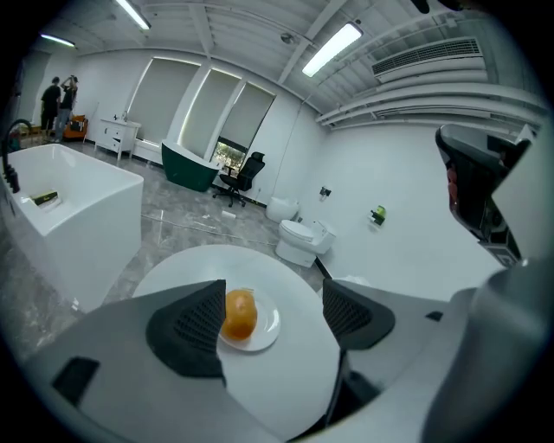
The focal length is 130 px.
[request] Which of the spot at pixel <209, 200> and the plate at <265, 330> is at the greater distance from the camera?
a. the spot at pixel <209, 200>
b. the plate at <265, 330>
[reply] a. the spot at pixel <209, 200>
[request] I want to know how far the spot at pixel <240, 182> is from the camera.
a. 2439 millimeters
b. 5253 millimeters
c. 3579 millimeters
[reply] a. 2439 millimeters
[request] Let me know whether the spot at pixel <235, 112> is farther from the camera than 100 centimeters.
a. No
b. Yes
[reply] b. Yes
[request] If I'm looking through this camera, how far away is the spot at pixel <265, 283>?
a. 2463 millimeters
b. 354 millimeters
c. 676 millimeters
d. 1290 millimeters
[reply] b. 354 millimeters
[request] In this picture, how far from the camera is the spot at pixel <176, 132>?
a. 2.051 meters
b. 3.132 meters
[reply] a. 2.051 meters
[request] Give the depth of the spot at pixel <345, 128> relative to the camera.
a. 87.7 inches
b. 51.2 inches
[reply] a. 87.7 inches
